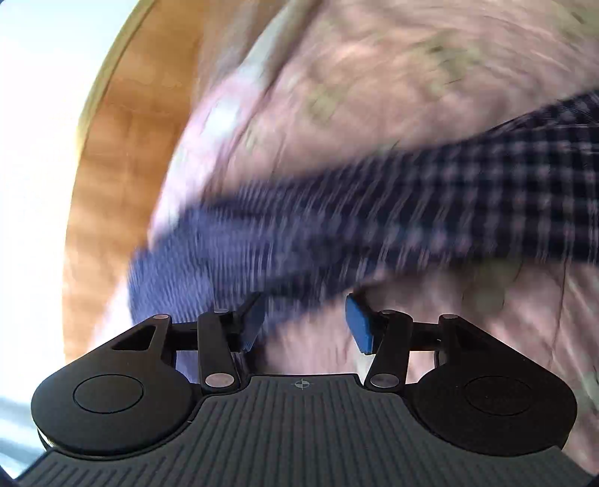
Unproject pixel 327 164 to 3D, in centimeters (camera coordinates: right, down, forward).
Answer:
(1.6, -5.0, 19.9)

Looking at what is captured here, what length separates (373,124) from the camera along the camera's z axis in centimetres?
17.5

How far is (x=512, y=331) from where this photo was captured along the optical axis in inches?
3.34

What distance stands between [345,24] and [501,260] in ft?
0.904

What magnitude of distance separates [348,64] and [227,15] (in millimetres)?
252

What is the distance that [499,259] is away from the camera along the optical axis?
99 millimetres

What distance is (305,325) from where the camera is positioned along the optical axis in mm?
173

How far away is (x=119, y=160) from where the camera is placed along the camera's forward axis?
368 millimetres

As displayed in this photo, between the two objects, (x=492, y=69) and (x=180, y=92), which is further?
(x=180, y=92)

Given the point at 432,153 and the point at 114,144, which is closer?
the point at 432,153

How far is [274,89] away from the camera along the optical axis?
1.002ft

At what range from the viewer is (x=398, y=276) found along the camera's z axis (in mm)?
135

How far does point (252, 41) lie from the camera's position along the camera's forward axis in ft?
1.061

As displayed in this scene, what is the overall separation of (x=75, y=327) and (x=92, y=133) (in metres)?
0.465

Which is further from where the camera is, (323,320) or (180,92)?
(180,92)

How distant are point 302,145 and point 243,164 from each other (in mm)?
101

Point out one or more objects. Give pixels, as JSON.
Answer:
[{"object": "plaid shirt", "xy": [412, 225]}]

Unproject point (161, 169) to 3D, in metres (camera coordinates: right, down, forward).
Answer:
(-0.239, -0.105, 0.413)
